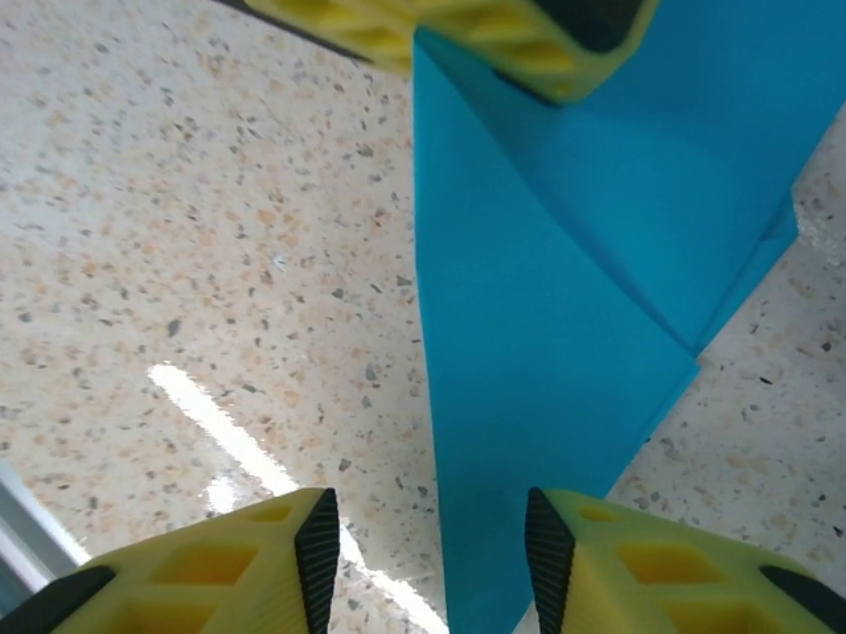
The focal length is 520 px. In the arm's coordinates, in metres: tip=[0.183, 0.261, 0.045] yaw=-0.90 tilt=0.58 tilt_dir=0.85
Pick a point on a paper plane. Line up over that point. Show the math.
Paper plane: at (555, 304)
Spot straight below the gripper: (447, 480)
Gap right in the picture ≈ 0.027 m
Gap up in the picture ≈ 0.041 m
Picture right, in the arm's axes = (cos(yaw), sin(yaw)) = (cos(-0.90), sin(-0.90)) = (0.622, -0.783)
Picture up, in the arm's axes = (-sin(yaw), cos(yaw)) = (0.783, 0.622)
Move = gap right * picture right + gap up * picture up = 0.027 * (0.622, -0.783) + 0.041 * (0.783, 0.622) = (0.049, 0.004) m
New position = tip + move = (0.183, 0.261) + (0.049, 0.004) = (0.232, 0.265) m
Distance to move = sqrt(0.049^2 + 0.004^2) = 0.049 m
Lined up already (within 0.02 m)? 0.049 >= 0.02, so no
